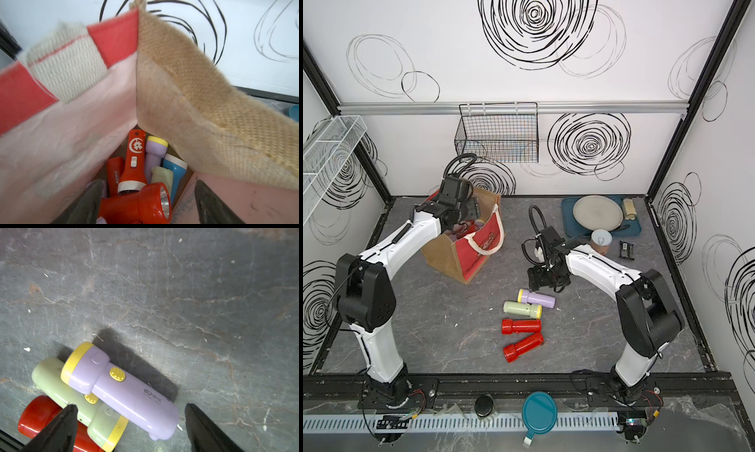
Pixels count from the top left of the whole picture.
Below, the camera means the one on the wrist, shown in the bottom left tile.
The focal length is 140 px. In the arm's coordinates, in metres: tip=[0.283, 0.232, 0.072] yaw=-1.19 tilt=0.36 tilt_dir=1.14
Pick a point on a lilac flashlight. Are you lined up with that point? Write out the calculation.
Lilac flashlight: at (122, 387)
Going straight down, the gripper lands at: (146, 368)
Error right in the image ≈ -0.019 m
Error up in the image ≈ -0.006 m
Image right, in the arm's axes = (cos(yaw), sin(yaw)) = (cos(-1.19), sin(-1.19)) = (0.372, -0.928)
Image up, in the arm's axes = (-sin(yaw), cos(yaw)) = (0.928, 0.372)
Move = error right × image right + error up × image up = -0.019 × (0.372, -0.928) + (-0.006) × (0.928, 0.372) = (-0.013, 0.015) m
Target = tip + move = (0.283, 0.232) + (-0.013, 0.015) = (0.270, 0.247) m
Distance to move = √((-0.013)² + 0.015²) = 0.01985 m
Lined up (within 0.02 m)? 0.01985 < 0.02, so yes
